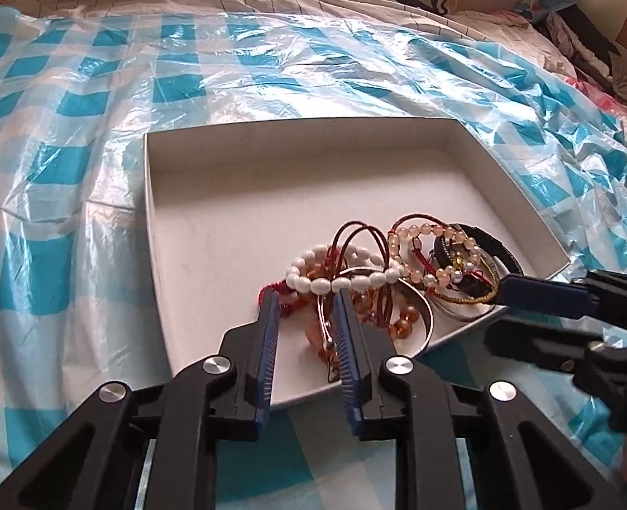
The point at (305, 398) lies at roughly 14 centimetres from the camera.
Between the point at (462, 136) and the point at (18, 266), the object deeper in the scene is the point at (462, 136).
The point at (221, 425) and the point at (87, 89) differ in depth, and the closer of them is the point at (221, 425).
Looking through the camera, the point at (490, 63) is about 57 centimetres away.
